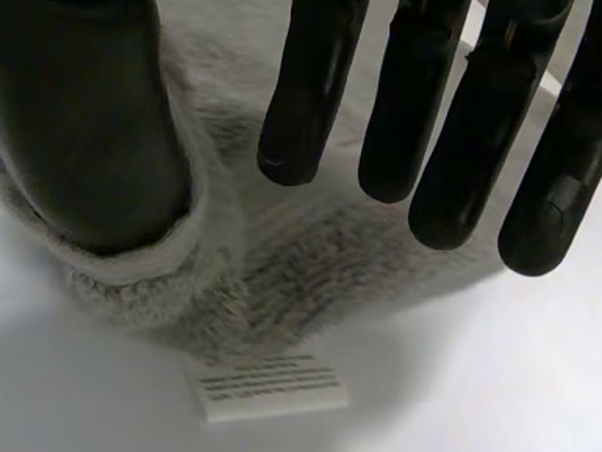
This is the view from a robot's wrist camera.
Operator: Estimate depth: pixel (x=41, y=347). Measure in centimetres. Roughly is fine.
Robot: Approx. 13 centimetres.
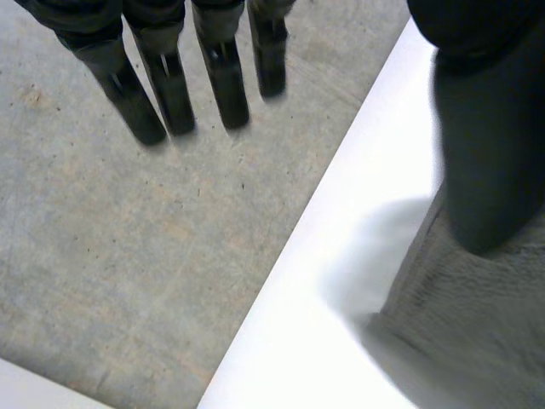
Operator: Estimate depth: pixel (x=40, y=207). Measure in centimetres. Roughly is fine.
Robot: Approx. 45 centimetres.
